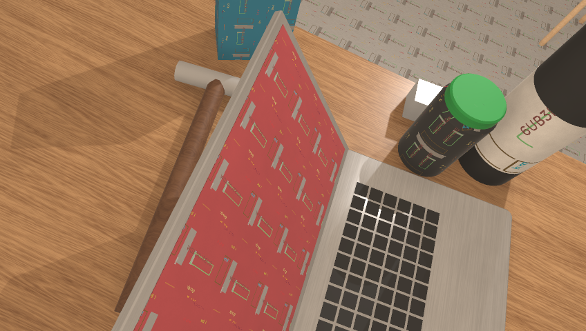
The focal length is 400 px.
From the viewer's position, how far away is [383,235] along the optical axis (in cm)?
47.8

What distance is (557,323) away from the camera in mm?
482

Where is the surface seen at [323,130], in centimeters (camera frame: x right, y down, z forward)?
(3.4, -3.9, 45.2)

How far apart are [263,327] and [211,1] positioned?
47.5cm

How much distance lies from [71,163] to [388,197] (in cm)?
37.8

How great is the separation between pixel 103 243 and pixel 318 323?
0.803ft

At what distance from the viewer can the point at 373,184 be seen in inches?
19.91

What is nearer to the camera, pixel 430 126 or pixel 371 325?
pixel 371 325

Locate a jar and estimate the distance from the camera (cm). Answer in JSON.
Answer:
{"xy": [452, 124], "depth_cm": 43.4}

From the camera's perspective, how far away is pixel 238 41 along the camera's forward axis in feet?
1.748

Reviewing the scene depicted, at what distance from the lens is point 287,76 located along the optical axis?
37.8 centimetres

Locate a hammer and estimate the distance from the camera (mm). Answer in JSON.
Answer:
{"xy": [185, 158], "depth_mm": 461}

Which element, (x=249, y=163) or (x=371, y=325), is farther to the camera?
(x=371, y=325)

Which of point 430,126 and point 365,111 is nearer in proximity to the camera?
point 430,126

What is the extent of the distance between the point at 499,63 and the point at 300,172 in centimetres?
190.8

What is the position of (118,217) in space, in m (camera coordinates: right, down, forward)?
(-0.193, 0.058, 0.444)

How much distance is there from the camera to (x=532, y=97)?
431mm

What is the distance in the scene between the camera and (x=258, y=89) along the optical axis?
33.9 cm

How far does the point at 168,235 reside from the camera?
10.26 inches
